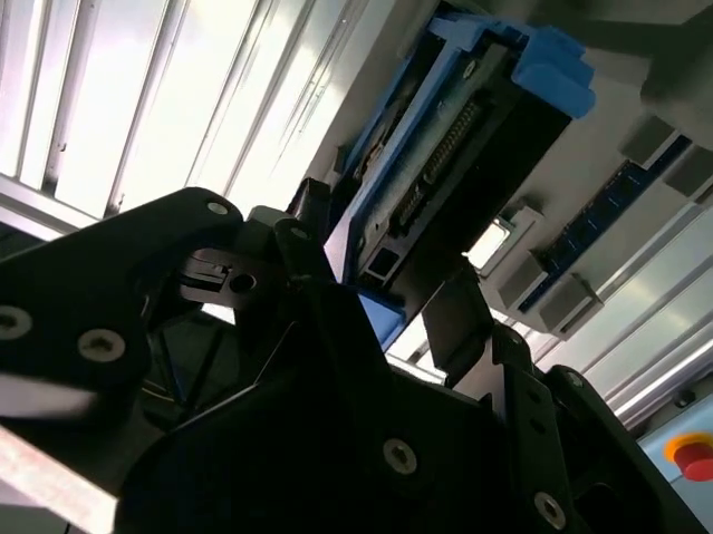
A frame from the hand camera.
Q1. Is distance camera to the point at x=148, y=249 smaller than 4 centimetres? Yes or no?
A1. No

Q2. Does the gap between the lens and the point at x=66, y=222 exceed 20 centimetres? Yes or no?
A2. Yes

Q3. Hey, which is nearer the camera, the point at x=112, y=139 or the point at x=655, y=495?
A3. The point at x=655, y=495

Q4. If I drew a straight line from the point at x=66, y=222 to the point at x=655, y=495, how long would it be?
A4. Approx. 33.6 centimetres

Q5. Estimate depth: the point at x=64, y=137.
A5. Approx. 26.4 centimetres

